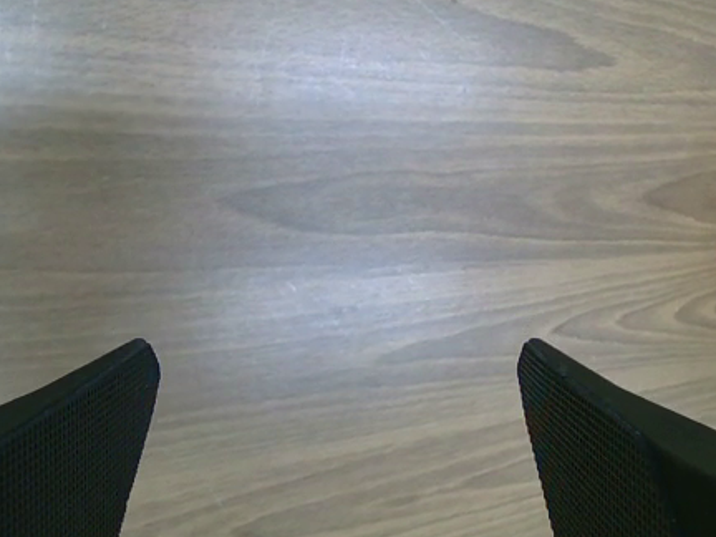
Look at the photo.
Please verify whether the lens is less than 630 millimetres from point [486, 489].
Yep.
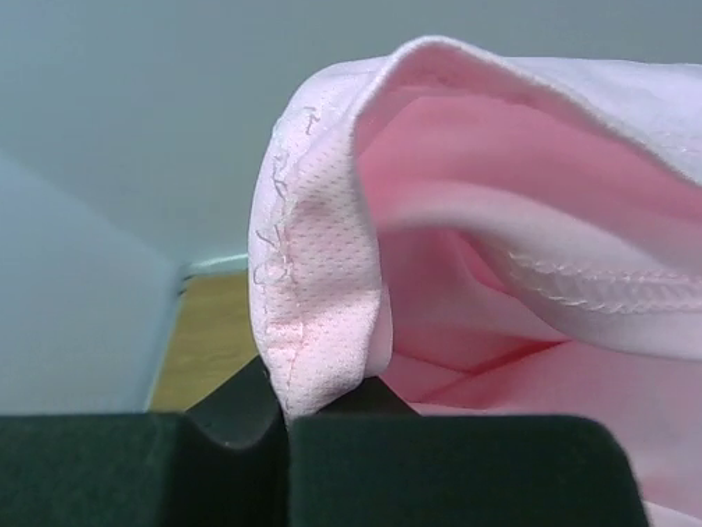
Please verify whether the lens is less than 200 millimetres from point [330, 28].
Nope.
